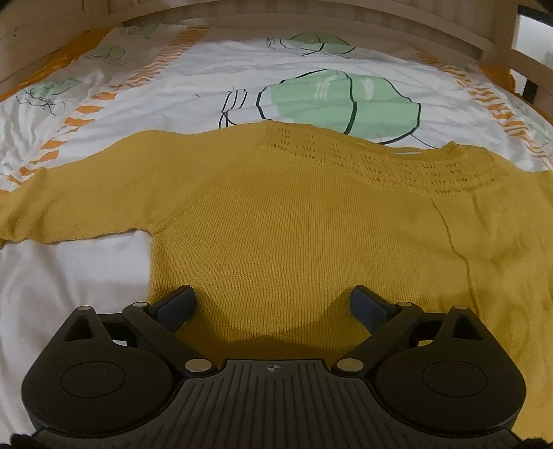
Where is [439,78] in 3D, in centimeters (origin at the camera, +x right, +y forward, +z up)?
(43.0, 47.5, 39.6)

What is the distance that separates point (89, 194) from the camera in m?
0.179

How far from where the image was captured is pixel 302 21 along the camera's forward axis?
75.1 centimetres

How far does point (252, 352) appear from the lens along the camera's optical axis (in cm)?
10.9

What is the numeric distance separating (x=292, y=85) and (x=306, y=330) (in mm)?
346

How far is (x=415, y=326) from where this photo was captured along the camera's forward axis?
8.0 centimetres

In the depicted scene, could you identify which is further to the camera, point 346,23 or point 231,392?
point 346,23

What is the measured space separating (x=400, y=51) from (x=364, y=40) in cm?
13.1

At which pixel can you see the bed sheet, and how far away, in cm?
(173,100), 31.8 cm

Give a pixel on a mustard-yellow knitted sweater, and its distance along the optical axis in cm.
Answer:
(304,221), 16.0 cm

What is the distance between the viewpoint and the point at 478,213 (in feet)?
0.543

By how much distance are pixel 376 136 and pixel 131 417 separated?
0.295m

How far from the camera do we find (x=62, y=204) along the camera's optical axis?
0.172m

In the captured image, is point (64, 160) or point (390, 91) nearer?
point (64, 160)

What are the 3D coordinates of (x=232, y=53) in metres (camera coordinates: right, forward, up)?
(-0.101, 0.523, 0.440)

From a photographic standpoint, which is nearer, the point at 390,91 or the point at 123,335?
the point at 123,335

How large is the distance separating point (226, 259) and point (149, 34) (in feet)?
3.121

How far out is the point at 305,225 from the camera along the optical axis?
15.8 centimetres

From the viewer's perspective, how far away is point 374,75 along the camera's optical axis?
39.4cm
